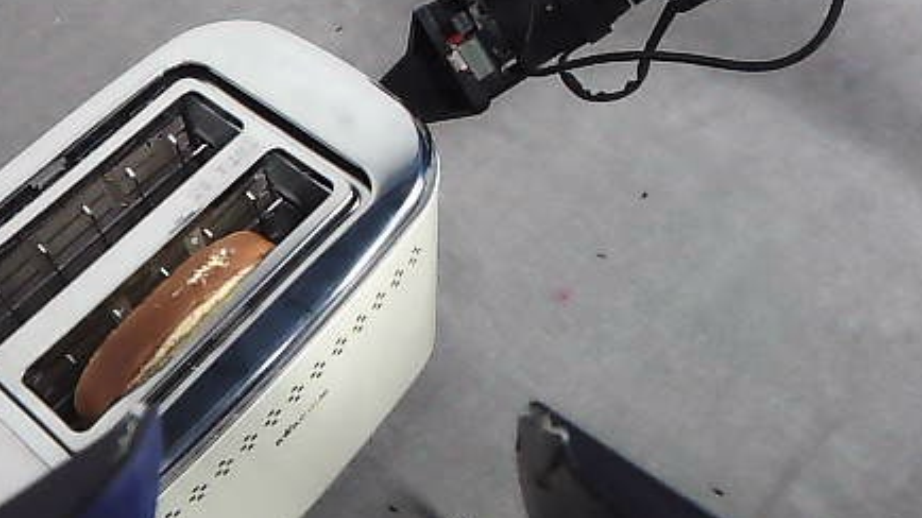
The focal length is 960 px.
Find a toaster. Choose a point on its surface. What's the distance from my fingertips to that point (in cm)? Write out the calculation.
Where the fingertips would meet: at (340, 437), depth ≈ 13.3 cm
Toaster: at (243, 126), depth ≈ 42.1 cm
Forward = object depth − fingertip depth = 42.1 − 13.3 = 28.8 cm
Right of the fingertips ≈ -4.3 cm
Down from the fingertips ≈ -7.8 cm
Total distance = √(forward² + right² + down²) = √(28.8² + (-4.3)² + (-7.8)²) = 30.1 cm
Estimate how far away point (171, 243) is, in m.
0.394
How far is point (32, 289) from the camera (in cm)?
39.7
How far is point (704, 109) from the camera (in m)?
0.628
